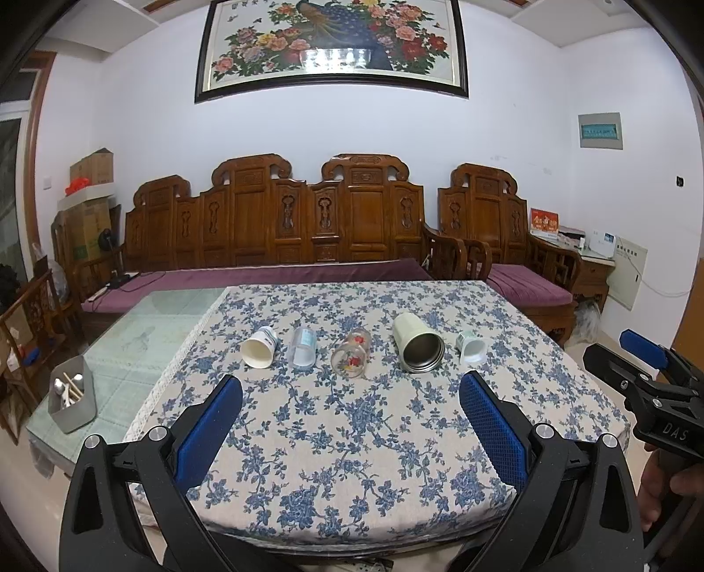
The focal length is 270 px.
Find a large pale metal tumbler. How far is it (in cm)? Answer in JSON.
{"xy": [416, 345], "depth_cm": 52.4}
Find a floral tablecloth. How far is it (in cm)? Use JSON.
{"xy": [353, 431], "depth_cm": 39.6}
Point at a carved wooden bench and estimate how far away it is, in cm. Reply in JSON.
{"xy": [282, 224], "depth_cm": 154.1}
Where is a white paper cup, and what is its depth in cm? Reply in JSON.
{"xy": [259, 347], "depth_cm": 52.4}
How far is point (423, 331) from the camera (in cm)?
50.5
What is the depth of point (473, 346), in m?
0.539
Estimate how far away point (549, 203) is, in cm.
157.1
